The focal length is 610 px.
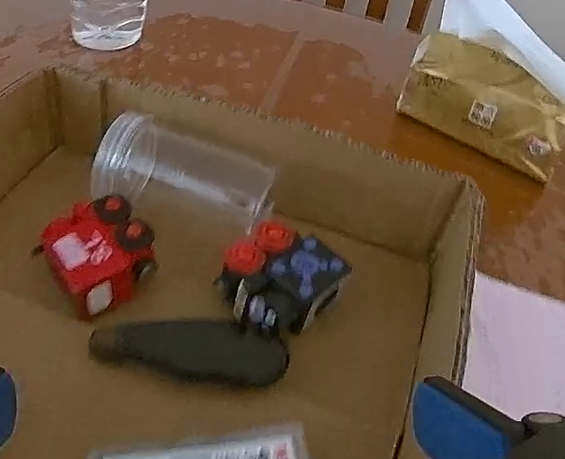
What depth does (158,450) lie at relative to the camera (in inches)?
9.10

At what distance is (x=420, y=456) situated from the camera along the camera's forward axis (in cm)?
22.2

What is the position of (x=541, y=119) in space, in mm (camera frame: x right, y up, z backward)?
(188, 79, -415)

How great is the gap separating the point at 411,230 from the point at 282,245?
0.083 metres

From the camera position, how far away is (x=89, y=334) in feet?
0.904

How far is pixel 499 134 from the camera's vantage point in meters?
0.437

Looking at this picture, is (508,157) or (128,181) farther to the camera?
(508,157)

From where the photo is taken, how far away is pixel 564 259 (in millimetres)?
393

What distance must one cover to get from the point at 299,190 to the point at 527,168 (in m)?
0.204

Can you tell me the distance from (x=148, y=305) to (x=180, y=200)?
56mm

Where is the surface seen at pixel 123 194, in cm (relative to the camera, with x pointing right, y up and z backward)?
(-8.0, 1.8, -30.6)

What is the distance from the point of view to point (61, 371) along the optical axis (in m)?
0.259

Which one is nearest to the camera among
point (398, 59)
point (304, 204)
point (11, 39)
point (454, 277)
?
point (454, 277)

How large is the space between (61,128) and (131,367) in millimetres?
166

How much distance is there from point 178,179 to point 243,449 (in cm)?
13.9

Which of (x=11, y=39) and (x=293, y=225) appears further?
(x=11, y=39)

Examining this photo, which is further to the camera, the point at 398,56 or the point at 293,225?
the point at 398,56

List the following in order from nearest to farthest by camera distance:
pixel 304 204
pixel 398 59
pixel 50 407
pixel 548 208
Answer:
pixel 50 407
pixel 304 204
pixel 548 208
pixel 398 59

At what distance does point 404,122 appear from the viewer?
47.0cm

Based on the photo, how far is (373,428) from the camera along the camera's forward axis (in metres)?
0.263

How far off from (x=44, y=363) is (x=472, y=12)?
14.37 inches

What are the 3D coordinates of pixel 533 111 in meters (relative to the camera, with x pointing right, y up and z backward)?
(0.182, 0.084, -0.416)

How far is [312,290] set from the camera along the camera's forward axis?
282mm
